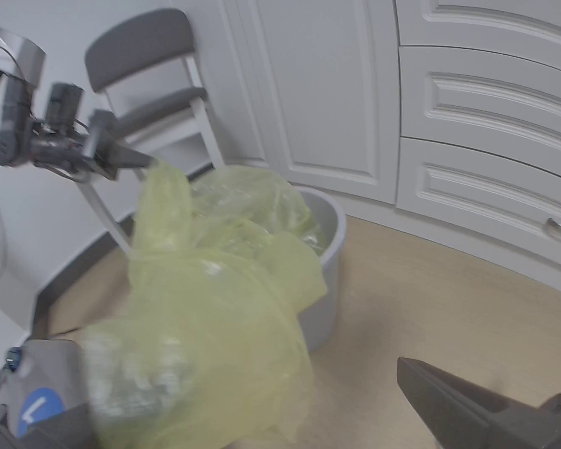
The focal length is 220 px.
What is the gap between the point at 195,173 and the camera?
3.665 ft

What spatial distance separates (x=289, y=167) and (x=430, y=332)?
1.982 feet

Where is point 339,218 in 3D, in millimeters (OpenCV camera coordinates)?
(75, -8, 273)

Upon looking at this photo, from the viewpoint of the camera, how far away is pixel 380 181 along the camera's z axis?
1.693 feet

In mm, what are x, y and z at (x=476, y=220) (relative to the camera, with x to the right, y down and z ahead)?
(429, -22, 377)

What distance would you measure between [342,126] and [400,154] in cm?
15.5

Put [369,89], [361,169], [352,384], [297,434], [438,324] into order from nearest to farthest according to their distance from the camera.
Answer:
[297,434], [352,384], [438,324], [369,89], [361,169]

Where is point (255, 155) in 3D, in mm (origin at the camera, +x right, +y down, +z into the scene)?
(-91, -255, 799)

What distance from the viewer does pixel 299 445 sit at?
0.229 metres

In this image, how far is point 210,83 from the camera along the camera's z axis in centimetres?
71.6

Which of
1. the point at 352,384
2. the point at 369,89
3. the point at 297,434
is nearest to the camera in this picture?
the point at 297,434

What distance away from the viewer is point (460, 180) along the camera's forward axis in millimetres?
370

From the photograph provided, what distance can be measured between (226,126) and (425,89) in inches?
26.99

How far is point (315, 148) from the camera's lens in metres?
0.601

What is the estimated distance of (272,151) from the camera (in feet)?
2.386

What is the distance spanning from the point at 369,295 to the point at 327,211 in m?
0.230

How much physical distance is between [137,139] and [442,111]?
61.6 centimetres

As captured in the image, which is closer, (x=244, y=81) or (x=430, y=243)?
(x=430, y=243)

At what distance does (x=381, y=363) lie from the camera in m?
0.306

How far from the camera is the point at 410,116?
0.379 m

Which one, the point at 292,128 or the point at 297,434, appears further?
the point at 292,128

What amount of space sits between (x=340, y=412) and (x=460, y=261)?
1.442ft

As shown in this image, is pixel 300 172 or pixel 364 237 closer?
pixel 364 237
